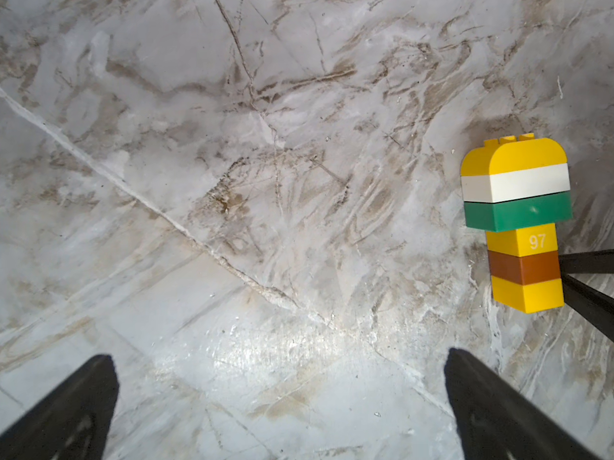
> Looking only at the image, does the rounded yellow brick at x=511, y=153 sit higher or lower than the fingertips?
higher
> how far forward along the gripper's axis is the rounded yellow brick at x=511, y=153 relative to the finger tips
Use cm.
approximately 15.8 cm
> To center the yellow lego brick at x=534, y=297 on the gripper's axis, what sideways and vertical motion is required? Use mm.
184 mm right; 91 mm down
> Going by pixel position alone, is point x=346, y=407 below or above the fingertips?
below
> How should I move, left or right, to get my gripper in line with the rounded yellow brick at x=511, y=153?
right
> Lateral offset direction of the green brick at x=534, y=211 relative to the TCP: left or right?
right
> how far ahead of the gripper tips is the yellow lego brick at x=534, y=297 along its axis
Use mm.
approximately 116 mm
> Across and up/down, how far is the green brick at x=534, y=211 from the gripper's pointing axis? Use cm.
18.4 cm right; 3.9 cm down
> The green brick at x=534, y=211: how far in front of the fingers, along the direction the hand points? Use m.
approximately 0.142 m
